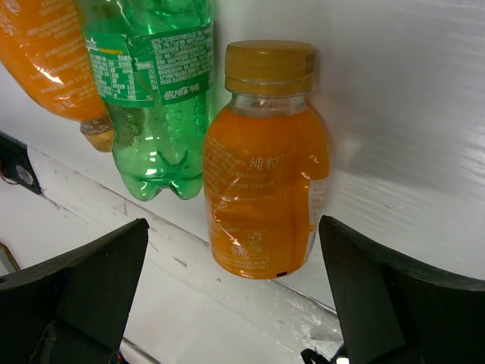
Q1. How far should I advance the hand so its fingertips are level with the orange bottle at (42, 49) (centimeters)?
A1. 7.0 centimeters.

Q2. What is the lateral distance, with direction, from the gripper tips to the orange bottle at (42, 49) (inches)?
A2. Left by 3.9 inches.

